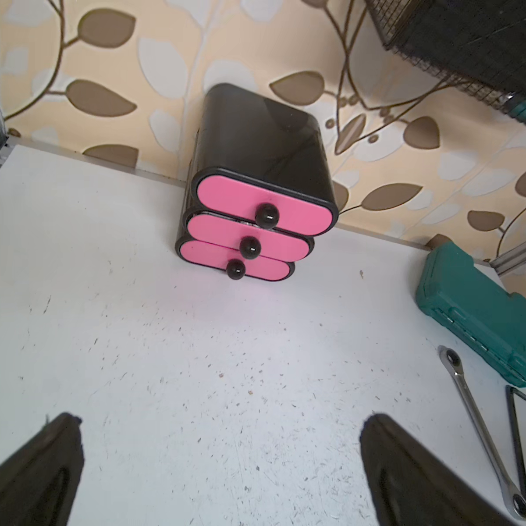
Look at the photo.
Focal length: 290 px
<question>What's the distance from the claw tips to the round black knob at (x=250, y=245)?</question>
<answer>Around 31.2 cm to the round black knob at (x=250, y=245).</answer>
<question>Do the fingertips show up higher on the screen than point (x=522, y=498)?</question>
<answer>Yes.</answer>
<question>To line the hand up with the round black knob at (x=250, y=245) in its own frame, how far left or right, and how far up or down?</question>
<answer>The in-plane displacement from the gripper axis to the round black knob at (x=250, y=245) amounts to 3.5 cm right and 7.3 cm down.</answer>
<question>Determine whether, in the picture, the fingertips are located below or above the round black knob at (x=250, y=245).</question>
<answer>The fingertips appear below the round black knob at (x=250, y=245) in the picture.</answer>
